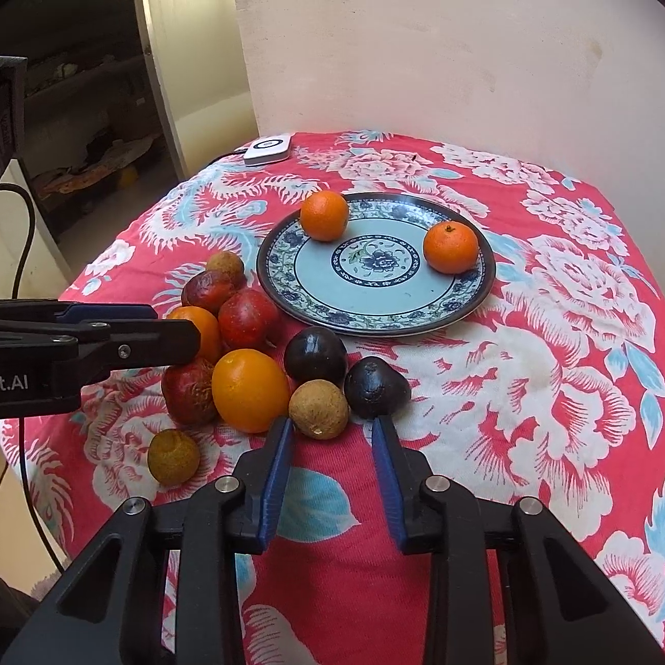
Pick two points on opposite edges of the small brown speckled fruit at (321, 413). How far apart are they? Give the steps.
True size ≈ 2.4 cm
Edges: (301, 384), (337, 435)
Apparent size = √((337 - 301)² + (435 - 384)²) = 62 px
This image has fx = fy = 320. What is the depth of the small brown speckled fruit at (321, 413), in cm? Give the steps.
Depth = focal length · true size / apparent size = 320 · 2.4 / 62 = 12.4 cm
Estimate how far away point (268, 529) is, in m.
0.069
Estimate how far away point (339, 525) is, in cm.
10.6
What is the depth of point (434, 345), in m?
0.152
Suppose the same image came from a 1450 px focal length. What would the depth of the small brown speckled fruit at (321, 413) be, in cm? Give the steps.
Depth = focal length · true size / apparent size = 1450 · 2.4 / 62 = 56.1 cm
